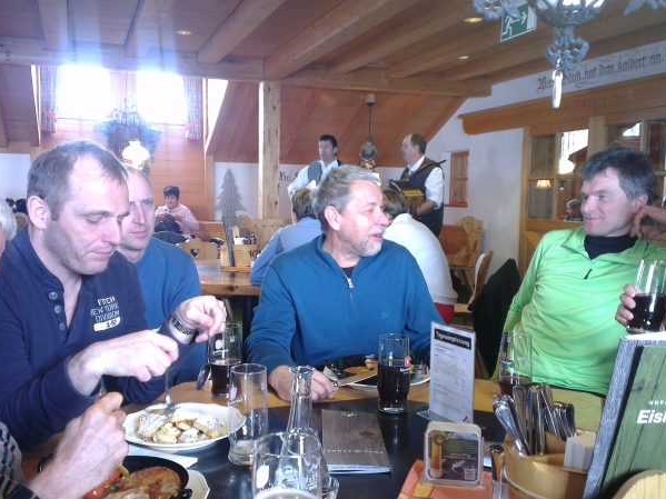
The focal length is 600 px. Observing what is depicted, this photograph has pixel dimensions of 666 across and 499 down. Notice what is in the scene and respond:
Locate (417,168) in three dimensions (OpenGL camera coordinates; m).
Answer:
(0.91, 0.87, -6.50)

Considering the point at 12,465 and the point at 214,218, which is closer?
the point at 12,465

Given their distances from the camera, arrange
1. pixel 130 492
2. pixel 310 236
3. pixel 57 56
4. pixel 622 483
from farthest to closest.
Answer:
1. pixel 57 56
2. pixel 310 236
3. pixel 130 492
4. pixel 622 483

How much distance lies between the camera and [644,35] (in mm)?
5862

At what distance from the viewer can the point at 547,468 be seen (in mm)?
828

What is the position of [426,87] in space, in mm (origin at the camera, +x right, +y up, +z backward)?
(1256, 2182, -8126)

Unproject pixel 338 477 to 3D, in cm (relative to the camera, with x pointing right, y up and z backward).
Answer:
(1, -44, -118)

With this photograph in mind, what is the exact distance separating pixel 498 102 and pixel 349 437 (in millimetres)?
7656

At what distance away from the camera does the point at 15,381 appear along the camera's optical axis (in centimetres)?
144

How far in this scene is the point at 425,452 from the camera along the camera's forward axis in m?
1.17

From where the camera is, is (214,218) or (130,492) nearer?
(130,492)

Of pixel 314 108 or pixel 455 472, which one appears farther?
pixel 314 108

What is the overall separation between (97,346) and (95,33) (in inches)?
229

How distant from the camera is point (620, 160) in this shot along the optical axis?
2.40 meters

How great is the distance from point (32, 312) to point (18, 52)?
607cm

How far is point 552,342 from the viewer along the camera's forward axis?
2.46 meters

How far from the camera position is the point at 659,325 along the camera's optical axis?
5.54ft

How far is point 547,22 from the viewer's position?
2.42m

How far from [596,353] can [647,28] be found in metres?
4.62

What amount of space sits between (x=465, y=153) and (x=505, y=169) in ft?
4.02

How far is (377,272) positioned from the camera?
2387 mm

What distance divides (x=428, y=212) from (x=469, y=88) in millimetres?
2835

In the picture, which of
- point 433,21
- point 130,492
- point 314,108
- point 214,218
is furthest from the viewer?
point 214,218
